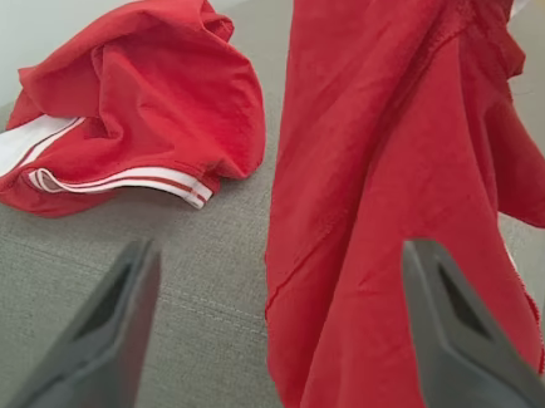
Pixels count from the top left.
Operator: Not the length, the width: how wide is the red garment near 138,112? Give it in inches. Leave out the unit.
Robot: 4.9
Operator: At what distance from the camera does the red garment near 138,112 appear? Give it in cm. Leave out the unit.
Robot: 42.3
